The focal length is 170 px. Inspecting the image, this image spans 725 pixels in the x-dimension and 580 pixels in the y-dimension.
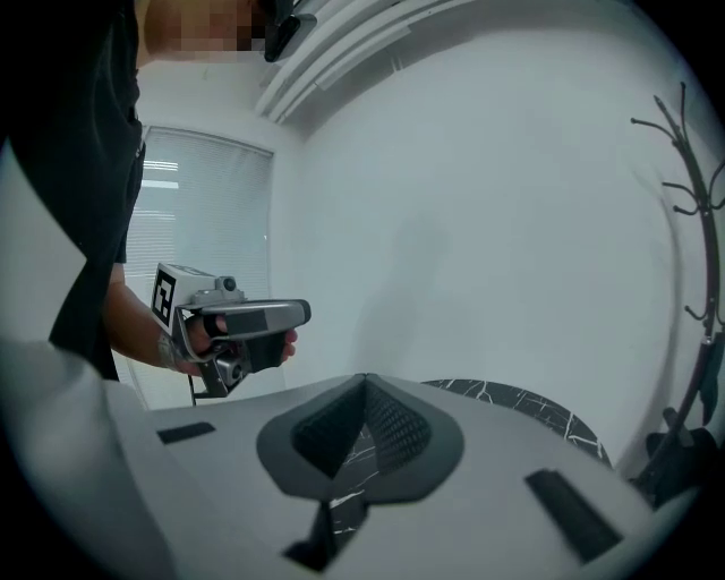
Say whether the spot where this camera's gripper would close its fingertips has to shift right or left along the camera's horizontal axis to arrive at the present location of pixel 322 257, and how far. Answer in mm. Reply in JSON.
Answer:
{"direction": "left", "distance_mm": 295}

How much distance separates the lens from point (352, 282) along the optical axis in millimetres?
1029

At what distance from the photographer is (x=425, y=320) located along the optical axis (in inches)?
30.19

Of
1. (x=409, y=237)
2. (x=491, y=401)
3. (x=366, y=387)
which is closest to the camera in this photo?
(x=366, y=387)

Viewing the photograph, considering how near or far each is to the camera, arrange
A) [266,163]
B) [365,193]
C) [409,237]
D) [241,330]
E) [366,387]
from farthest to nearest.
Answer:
1. [266,163]
2. [365,193]
3. [409,237]
4. [241,330]
5. [366,387]

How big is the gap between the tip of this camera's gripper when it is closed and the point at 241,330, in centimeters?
12.1

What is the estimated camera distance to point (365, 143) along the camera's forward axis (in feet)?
2.96

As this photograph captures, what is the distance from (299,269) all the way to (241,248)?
48.1 centimetres

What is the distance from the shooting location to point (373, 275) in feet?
3.06

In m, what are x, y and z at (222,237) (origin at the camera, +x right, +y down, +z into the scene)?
(-0.999, -0.365, 0.974)

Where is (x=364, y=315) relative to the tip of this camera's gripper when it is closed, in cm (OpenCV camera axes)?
(0.5, 10.1, 88.1)

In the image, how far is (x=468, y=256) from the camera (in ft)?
2.09

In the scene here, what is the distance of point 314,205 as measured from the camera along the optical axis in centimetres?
123.3

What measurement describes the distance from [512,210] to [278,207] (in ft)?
5.02

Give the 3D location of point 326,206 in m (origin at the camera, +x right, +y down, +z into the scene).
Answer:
(-0.271, -0.592, 1.144)

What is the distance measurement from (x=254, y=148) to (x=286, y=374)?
192.9cm

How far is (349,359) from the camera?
3.537 feet

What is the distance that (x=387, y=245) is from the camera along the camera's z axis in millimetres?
869

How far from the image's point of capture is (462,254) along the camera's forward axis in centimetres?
65.0

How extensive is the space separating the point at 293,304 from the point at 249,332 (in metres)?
0.05

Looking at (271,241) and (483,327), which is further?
(271,241)

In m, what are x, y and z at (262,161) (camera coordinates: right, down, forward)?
(-0.846, -1.058, 1.095)

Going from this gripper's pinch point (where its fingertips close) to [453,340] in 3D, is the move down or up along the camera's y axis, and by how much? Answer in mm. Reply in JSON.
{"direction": "down", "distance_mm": 174}

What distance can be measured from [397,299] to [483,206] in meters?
0.57

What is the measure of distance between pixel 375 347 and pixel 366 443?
57.2 centimetres

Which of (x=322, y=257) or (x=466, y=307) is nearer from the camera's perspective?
(x=466, y=307)

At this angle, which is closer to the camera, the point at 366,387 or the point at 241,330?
the point at 366,387
